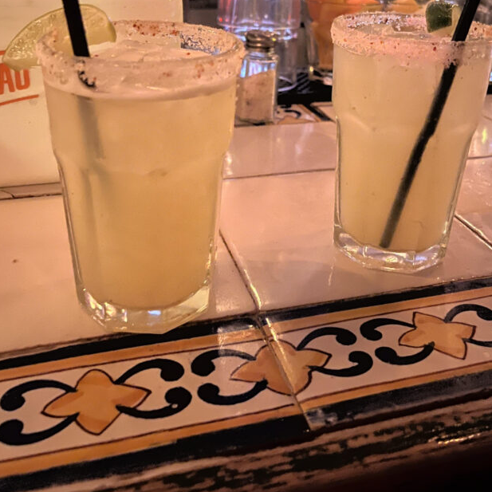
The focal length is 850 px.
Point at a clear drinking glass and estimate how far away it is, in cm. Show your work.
Position in the image: (143, 166)
Opposite edges: (136, 330), (149, 21)
Size in the image = sqrt((149 - 136)^2 + (330 - 21)^2) = 309 px
Actual size ≈ 13.6 cm
Distance = focal length * actual size / size in the image = 850 * 13.6 / 309 = 37.4 cm
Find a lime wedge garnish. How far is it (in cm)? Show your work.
Position in the image: (58, 23)
Opposite edges: (4, 53), (108, 17)
Size in the image = sqrt((108 - 4)^2 + (53 - 17)^2) = 110 px
Actual size ≈ 5.2 cm
Distance = focal length * actual size / size in the image = 850 * 5.2 / 110 = 40.2 cm
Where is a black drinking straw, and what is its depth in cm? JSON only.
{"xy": [434, 108], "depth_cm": 41.1}
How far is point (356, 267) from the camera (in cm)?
43.2
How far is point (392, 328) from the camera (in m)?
0.384
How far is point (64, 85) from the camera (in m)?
0.358
